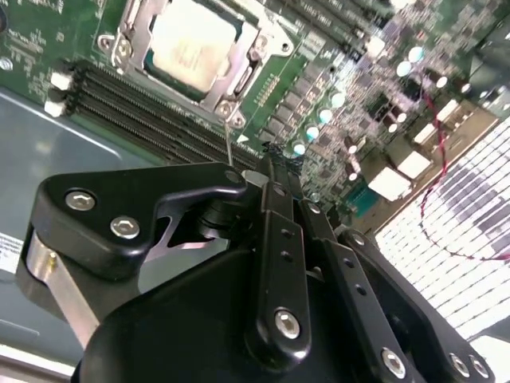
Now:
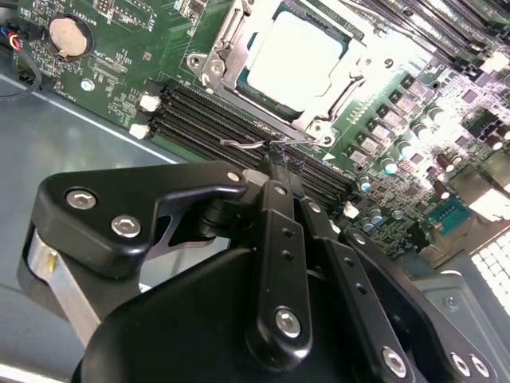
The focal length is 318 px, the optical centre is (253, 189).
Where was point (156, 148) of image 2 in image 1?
[76, 128]
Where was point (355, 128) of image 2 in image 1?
[263, 110]
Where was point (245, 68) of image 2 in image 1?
[149, 49]
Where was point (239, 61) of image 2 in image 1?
[143, 42]
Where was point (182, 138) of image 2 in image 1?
[102, 118]
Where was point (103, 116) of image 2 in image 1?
[25, 96]
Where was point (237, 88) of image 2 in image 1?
[145, 69]
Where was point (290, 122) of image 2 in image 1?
[198, 103]
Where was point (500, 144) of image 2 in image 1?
[395, 126]
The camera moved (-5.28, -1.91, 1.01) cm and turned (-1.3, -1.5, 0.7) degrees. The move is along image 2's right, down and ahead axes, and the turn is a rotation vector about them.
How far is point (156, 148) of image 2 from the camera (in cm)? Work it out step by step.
Match in image 1: (76, 128)
Lens distortion: small
Corrected for the turn = (76, 128) rotated by (1.3, 1.5, -0.7) degrees = (85, 124)
Shift in x = 85 - 156 = -71 px
Pixels from centre = 85 - 253 = -168 px
Depth = (focal length * move right - pixels from centre * move ahead) / shift = (318 * (-5.28) - (-168) * 1.01) / (-71) = (-1679.04 - (-169.68)) / (-71) = -1509.36 / (-71) = 21.3 cm
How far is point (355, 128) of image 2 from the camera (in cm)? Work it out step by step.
Match in image 1: (263, 110)
Lens distortion: small
Corrected for the turn = (263, 110) rotated by (1.3, 1.5, -0.7) degrees = (270, 102)
Shift in x = 270 - 355 = -85 px
Pixels from centre = 270 - 253 = 17 px
Depth = (focal length * move right - pixels from centre * move ahead) / shift = (318 * (-5.28) - 17 * 1.01) / (-85) = (-1679.04 - 17.17) / (-85) = -1696.21 / (-85) = 20.0 cm
